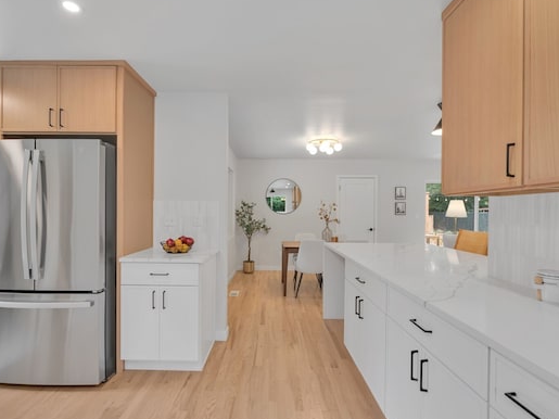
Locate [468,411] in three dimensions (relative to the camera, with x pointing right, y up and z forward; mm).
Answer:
(571, -615, 1009)

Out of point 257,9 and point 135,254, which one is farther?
point 135,254

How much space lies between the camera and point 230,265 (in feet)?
18.8

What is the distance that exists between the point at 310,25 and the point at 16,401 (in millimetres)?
2994

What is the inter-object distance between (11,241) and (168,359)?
137cm

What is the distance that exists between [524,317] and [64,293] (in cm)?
254

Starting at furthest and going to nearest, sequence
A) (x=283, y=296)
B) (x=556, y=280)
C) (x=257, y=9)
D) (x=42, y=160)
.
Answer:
(x=283, y=296) → (x=42, y=160) → (x=257, y=9) → (x=556, y=280)

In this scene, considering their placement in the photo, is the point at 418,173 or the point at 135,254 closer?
the point at 135,254

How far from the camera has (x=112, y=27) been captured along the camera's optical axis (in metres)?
1.98

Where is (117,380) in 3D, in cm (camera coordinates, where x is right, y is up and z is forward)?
(-117, -124, 232)

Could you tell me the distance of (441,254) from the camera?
8.59 ft

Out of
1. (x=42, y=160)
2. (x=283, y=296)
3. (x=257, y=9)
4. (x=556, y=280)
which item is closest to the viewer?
(x=556, y=280)

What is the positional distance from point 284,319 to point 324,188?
3706 mm

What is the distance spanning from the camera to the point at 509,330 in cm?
96

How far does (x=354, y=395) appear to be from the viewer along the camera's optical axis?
2178 mm

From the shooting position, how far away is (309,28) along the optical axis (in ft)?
6.58

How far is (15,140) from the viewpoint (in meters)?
2.19

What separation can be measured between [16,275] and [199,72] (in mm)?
1974

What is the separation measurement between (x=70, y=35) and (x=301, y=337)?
3.01m

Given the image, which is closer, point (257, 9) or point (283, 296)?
point (257, 9)

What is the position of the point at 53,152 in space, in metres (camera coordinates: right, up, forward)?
(-1.54, 0.39, 2.20)

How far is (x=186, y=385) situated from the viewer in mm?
2266

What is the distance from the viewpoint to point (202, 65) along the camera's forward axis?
98.2 inches
